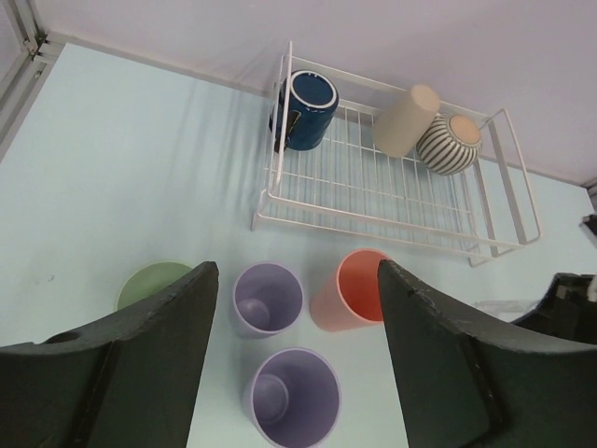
Projected onto the approach axis, the distance from the fingertips to the salmon-pink cup comes to 7 inches.
To bring the tool in line with the navy mug, nudge it right.
Measured at the fingertips, my distance to the lavender plastic tumbler at <268, 298> is 13 inches.
Relative to the gripper, the salmon-pink cup is on the right.
